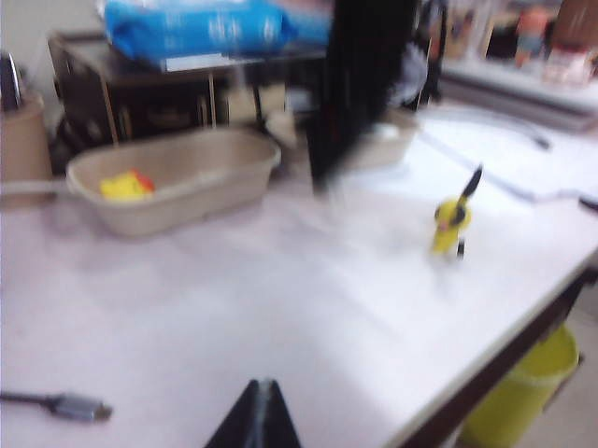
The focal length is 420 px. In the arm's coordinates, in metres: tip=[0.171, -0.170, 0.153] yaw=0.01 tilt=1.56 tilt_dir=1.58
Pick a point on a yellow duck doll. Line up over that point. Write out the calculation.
Yellow duck doll: pixel (122, 185)
Where the gripper would land: below the image
Gap right in the image ≈ -0.146 m
Gap up in the image ≈ 0.268 m
Image right, in the arm's axes = (cos(yaw), sin(yaw)) = (cos(0.01), sin(0.01)) = (1.000, 0.010)
Image up, in the arm's axes = (-sin(yaw), cos(yaw)) = (-0.010, 1.000)
Move = gap right × image right + gap up × image up = -0.146 × (1.000, 0.010) + 0.268 × (-0.010, 1.000) = (-0.149, 0.267) m
New position = tip + move = (0.171, -0.170) + (-0.149, 0.267) = (0.022, 0.097) m
Length of the move = √((-0.149)² + 0.267²) = 0.306 m
Lined up before moving (within 0.02 m)? 0.306 ≥ 0.02, so no
